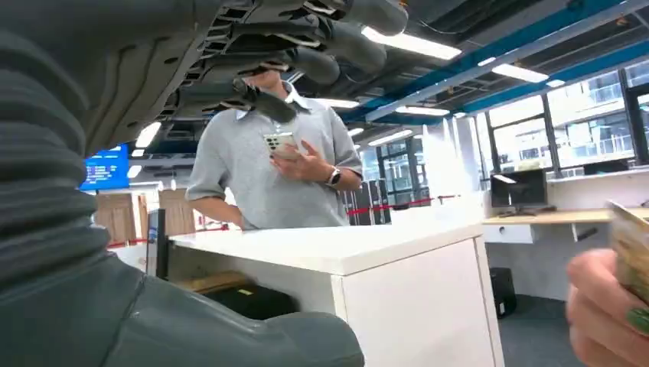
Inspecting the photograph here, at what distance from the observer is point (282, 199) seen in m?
0.975

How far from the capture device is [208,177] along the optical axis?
1064 mm

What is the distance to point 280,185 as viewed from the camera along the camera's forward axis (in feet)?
3.194

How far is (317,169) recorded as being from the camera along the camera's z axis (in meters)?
0.947

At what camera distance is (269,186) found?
97.6 cm
